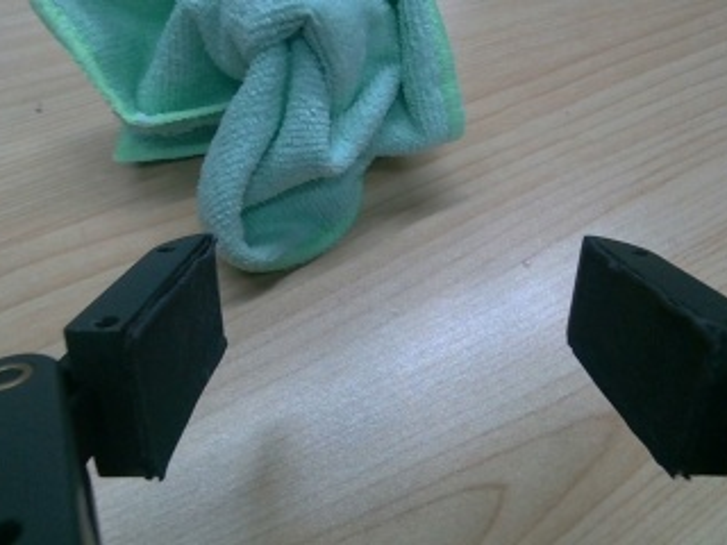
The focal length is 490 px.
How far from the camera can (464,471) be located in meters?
0.129

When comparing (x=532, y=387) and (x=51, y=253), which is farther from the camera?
(x=51, y=253)

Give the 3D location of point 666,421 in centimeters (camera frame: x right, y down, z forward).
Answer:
(4.8, 2.4, 7.8)

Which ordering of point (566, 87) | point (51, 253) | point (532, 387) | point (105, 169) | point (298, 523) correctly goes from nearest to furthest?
point (298, 523)
point (532, 387)
point (51, 253)
point (105, 169)
point (566, 87)

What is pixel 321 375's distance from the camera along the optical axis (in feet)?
0.469

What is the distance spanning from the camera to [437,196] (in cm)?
18.2

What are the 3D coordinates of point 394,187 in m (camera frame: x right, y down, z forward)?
(0.011, -0.032, 0.184)

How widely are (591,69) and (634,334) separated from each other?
0.187m

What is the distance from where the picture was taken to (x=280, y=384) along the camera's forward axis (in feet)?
0.464

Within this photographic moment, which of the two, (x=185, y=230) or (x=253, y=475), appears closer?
(x=253, y=475)

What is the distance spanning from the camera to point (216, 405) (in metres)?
0.138

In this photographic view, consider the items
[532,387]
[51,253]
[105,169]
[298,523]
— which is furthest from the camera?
[105,169]

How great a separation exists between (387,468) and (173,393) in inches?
2.68

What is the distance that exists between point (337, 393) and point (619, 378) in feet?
0.248

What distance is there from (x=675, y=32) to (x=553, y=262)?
17.0 centimetres

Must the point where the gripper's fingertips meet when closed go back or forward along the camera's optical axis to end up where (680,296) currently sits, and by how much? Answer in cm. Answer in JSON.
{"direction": "back", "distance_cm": 3.0}

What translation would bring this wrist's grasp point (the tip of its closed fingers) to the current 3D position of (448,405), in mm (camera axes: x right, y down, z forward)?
(19, 42, 31)

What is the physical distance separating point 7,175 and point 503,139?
19.1cm

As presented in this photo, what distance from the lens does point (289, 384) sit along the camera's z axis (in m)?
0.141

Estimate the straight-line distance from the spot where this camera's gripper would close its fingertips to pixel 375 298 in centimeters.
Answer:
5.2

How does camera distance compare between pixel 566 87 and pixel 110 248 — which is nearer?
pixel 110 248

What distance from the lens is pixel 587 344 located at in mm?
99

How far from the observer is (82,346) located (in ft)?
0.227

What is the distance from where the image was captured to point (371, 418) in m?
0.136

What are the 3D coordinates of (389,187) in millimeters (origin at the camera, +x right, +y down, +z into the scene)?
(10, -32, 184)

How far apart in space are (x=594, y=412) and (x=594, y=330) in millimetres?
54

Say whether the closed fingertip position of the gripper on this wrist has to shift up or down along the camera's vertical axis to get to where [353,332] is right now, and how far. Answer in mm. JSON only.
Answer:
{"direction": "down", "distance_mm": 23}
